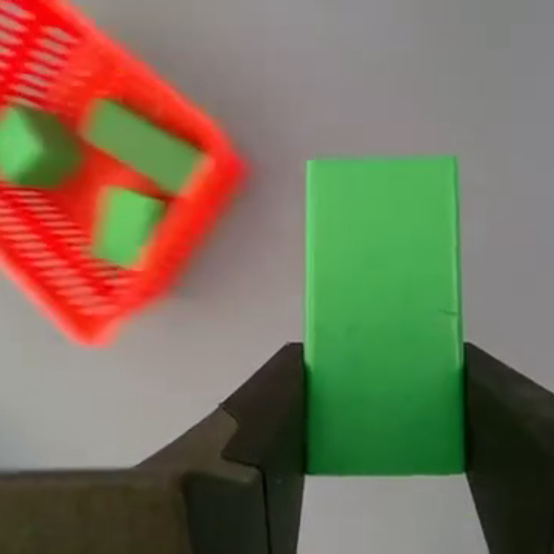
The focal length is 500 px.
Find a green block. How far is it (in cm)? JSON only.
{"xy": [385, 287], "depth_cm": 9.7}
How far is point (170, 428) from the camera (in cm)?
27.4
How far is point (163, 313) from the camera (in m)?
0.27
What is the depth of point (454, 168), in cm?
9.9
